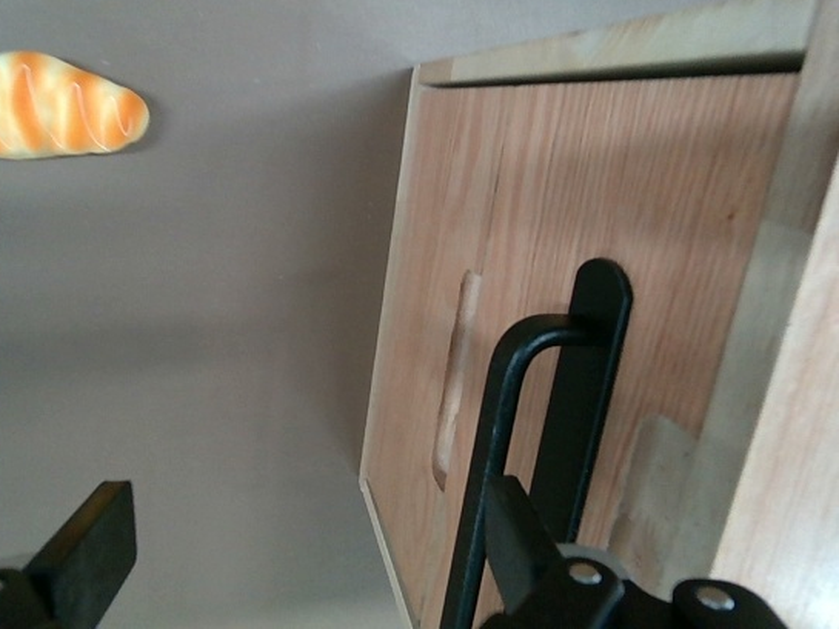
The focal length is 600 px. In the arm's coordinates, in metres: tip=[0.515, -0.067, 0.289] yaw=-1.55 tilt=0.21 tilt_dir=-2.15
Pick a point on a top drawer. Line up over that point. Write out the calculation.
Top drawer: pixel (591, 245)
Spot straight below the gripper: (263, 233)
Gap right in the image ≈ 0.105 m
Gap up in the image ≈ 0.046 m (measured in the arm's xy plane; from this camera angle, the point appears below the landing spot)
Image right, in the arm's axes = (cos(yaw), sin(yaw)) = (cos(-1.55), sin(-1.55)) = (0.021, -1.000)
Image up, in the arm's axes = (-sin(yaw), cos(yaw)) = (1.000, 0.021)
Move = gap right * image right + gap up * image up = 0.105 * (0.021, -1.000) + 0.046 * (1.000, 0.021) = (0.048, -0.104) m
Goal = tip + move = (0.515, -0.067) + (0.048, -0.104) = (0.563, -0.171) m
Length of the move = sqrt(0.048^2 + (-0.104)^2) = 0.115 m
Lined up before moving (within 0.02 m)? 0.115 >= 0.02, so no
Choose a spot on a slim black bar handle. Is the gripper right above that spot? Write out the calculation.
Slim black bar handle: pixel (576, 420)
Spot straight below the gripper: (263, 233)
Gap right in the image ≈ 0.094 m
Gap up in the image ≈ -0.011 m
Image right, in the arm's axes = (cos(yaw), sin(yaw)) = (cos(-1.55), sin(-1.55)) = (0.021, -1.000)
Image up, in the arm's axes = (-sin(yaw), cos(yaw)) = (1.000, 0.021)
Move = gap right * image right + gap up * image up = 0.094 * (0.021, -1.000) + (-0.011) * (1.000, 0.021) = (-0.009, -0.094) m
Goal = tip + move = (0.515, -0.067) + (-0.009, -0.094) = (0.506, -0.161) m
Length of the move = sqrt((-0.009)^2 + (-0.094)^2) = 0.094 m
Lined up (within 0.02 m)? 0.094 >= 0.02, so no
